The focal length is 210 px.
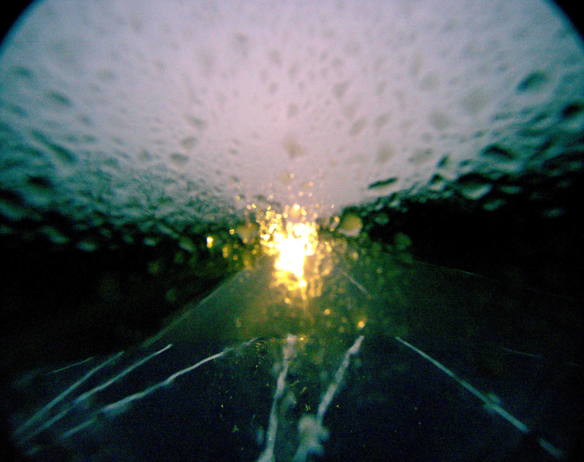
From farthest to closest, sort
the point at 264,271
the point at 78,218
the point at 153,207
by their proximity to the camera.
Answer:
the point at 153,207, the point at 78,218, the point at 264,271

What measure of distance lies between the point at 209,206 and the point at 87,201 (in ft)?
95.8

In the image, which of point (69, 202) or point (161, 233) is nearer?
point (161, 233)

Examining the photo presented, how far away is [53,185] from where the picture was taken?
2929 centimetres

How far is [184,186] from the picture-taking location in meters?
58.8

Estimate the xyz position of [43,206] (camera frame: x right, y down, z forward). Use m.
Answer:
(-38.10, -4.05, 31.29)

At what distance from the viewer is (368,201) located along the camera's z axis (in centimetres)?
3348

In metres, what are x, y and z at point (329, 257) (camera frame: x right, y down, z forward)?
(2.20, 1.48, 12.58)

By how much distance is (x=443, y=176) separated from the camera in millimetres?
16075

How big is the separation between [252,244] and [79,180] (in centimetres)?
3692

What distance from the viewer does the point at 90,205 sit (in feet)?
119

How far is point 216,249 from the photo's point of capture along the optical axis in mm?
18653

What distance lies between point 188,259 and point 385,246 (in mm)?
16253

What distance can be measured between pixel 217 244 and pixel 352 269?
14.3 metres

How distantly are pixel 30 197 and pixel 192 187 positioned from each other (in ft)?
107

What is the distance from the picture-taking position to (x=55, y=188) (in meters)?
33.8

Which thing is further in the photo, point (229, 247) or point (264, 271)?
point (229, 247)

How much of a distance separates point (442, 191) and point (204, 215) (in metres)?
60.2

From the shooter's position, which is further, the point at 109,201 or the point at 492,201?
the point at 109,201

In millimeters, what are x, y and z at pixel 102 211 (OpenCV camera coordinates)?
(-35371, -3965, 38126)

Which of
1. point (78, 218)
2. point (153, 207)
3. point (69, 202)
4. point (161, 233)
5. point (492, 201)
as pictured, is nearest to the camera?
point (492, 201)

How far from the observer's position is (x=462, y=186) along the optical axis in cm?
1394

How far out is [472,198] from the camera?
12.5 meters
